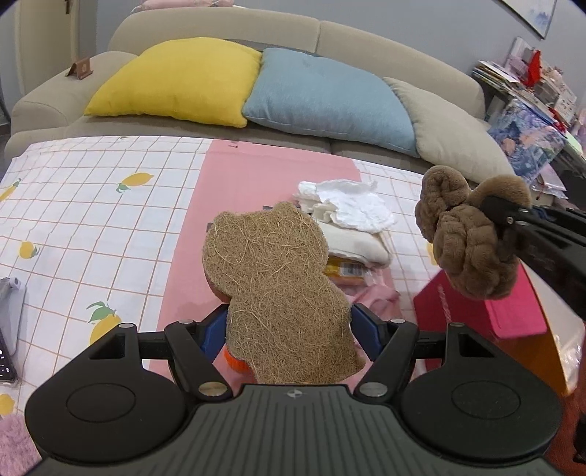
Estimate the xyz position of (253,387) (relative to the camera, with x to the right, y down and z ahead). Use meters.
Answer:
(-0.010, 0.035, 0.061)

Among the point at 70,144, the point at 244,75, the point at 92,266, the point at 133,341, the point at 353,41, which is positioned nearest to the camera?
the point at 133,341

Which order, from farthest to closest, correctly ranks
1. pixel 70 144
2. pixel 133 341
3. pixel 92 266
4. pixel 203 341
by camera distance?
pixel 70 144 → pixel 92 266 → pixel 203 341 → pixel 133 341

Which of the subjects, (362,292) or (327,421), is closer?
(327,421)

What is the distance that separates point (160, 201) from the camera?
0.369 meters

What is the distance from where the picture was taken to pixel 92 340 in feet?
0.724

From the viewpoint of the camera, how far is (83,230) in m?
0.304

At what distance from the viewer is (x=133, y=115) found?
519 mm

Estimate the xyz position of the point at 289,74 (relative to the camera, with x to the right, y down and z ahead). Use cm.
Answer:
(-1.4, -41.1, 56.2)

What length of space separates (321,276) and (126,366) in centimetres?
11.0

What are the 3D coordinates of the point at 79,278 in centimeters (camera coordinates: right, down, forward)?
(-26.8, 4.1, 26.0)

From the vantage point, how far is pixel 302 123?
1.771 ft

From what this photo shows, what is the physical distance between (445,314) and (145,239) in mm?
382

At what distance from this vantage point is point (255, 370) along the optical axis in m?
0.122

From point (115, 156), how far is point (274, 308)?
474 mm

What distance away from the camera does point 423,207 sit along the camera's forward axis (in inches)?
9.22

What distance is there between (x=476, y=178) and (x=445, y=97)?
0.771 m

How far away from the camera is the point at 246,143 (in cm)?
51.7

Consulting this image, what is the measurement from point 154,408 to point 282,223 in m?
0.126

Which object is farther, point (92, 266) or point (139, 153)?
point (139, 153)

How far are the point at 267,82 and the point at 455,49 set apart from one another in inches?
50.64

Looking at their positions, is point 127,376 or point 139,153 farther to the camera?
point 139,153

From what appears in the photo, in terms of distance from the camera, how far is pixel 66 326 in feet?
0.717
